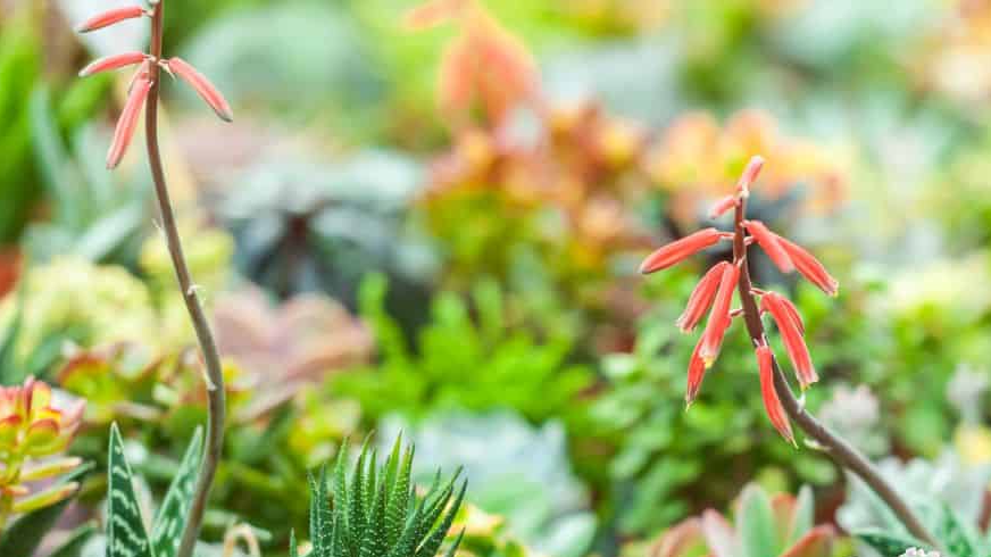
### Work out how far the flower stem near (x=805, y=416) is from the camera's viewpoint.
The flower stem near (x=805, y=416) appears at a camera distance of 71.4 cm.

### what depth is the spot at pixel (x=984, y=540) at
The distance between the lens and the spot at pixel (x=984, y=540) is 83.5 cm.

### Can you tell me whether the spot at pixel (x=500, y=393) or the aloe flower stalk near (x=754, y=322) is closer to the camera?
Comparing how far the spot at pixel (x=500, y=393) and the aloe flower stalk near (x=754, y=322) are from the camera, the nearer is the aloe flower stalk near (x=754, y=322).

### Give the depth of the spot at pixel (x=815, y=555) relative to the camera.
The camera is separated from the spot at pixel (x=815, y=555) by 84.6 cm.

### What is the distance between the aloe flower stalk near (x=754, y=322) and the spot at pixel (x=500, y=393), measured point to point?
The spot at pixel (x=500, y=393) lies at a distance from the aloe flower stalk near (x=754, y=322) of about 39.9 cm.

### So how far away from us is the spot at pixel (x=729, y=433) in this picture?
From where the picture was taken, the spot at pixel (x=729, y=433) is about 99.8 cm away.

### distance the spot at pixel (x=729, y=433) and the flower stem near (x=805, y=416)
The straight-line distance between the spot at pixel (x=729, y=433) and the flower stem near (x=805, y=416) is 28.5 cm.

